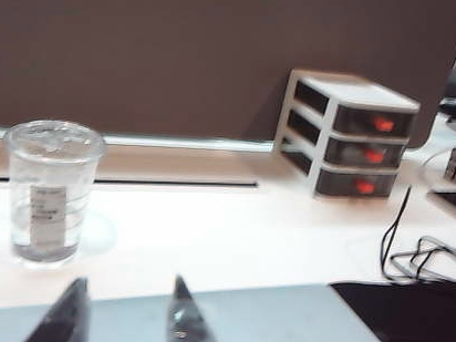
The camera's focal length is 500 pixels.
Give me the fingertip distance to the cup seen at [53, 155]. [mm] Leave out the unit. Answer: 363
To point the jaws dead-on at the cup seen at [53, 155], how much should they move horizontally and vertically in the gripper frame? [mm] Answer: 105 to the left, then 181 down
